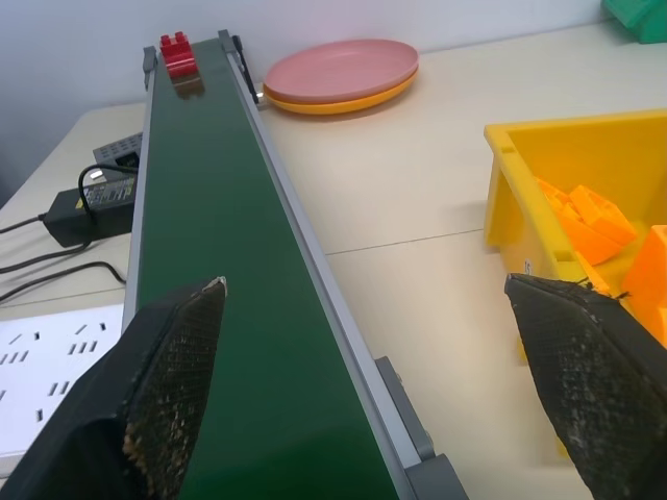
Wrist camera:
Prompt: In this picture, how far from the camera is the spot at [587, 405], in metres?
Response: 0.072 m

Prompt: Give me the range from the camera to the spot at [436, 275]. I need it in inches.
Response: 11.0 in

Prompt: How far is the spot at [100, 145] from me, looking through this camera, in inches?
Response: 20.8 in

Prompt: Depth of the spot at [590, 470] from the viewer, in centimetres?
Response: 7.2 cm

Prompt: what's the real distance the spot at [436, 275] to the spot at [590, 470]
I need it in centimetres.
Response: 21.0 cm

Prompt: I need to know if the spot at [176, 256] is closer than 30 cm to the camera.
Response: Yes

